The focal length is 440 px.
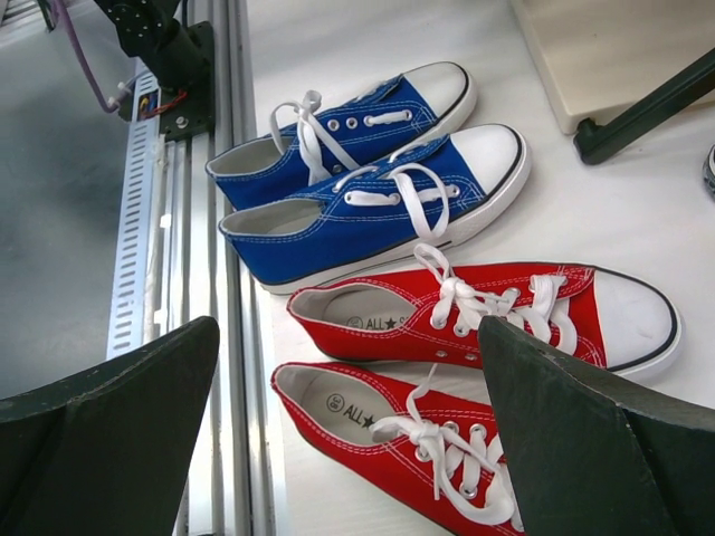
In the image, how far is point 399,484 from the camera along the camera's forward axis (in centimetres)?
25.6

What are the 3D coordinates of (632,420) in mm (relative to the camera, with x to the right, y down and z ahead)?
(44, 24, 69)

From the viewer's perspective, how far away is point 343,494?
0.31 meters

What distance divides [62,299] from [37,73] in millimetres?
433

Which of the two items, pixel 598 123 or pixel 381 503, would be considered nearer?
pixel 381 503

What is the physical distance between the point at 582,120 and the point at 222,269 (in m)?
0.34

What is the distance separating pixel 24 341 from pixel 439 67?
19.54 inches

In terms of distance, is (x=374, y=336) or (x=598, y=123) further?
(x=598, y=123)

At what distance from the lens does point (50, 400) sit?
8.0 centimetres

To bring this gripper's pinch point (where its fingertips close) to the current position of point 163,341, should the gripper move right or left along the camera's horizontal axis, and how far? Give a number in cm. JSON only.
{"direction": "left", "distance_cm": 4.8}

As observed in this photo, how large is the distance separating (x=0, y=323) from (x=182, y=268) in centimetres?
22.2

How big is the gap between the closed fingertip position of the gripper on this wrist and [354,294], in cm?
16.8

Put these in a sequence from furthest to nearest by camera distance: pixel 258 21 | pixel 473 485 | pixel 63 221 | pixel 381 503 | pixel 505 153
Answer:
pixel 258 21 > pixel 63 221 > pixel 505 153 > pixel 381 503 > pixel 473 485

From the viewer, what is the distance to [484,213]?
342 mm

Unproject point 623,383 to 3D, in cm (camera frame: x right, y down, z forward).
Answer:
(5.6, 2.4, 9.1)

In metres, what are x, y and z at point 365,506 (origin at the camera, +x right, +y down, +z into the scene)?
(0.006, 0.163, 0.302)

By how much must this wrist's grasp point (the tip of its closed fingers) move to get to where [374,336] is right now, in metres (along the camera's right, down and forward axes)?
(0.015, 0.022, 0.135)

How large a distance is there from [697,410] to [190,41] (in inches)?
22.90

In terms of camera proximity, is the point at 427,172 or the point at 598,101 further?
the point at 598,101

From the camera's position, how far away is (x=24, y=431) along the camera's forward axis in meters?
0.06

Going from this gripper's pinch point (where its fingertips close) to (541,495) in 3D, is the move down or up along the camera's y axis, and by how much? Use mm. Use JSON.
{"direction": "down", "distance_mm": 32}

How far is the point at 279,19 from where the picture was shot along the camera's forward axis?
0.56 metres

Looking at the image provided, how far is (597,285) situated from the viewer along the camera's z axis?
28.3cm

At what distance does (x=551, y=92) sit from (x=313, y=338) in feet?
0.99

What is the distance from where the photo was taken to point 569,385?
0.09 metres

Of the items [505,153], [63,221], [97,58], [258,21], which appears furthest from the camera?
[97,58]

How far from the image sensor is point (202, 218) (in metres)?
0.45
